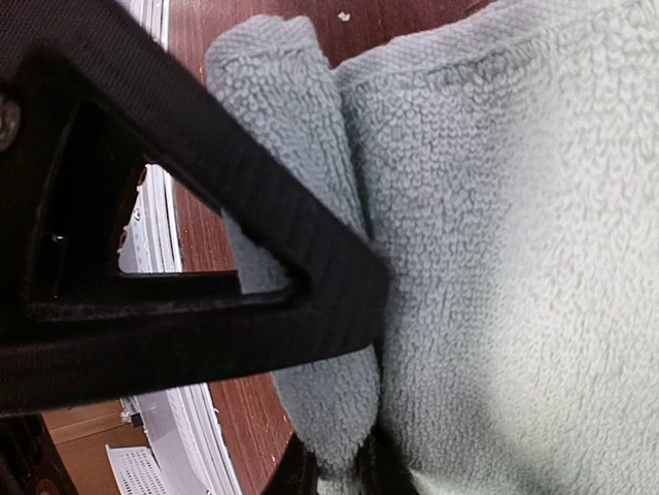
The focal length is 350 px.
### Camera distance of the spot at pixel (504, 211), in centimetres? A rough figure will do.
7 centimetres

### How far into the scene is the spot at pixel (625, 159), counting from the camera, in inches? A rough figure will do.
2 inches

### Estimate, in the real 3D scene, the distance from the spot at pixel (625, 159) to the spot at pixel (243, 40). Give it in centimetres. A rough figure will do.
8 centimetres

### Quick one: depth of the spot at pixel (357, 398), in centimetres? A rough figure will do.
8 centimetres

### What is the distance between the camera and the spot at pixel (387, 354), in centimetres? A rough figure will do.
8 centimetres

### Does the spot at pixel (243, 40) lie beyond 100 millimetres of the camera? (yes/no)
no

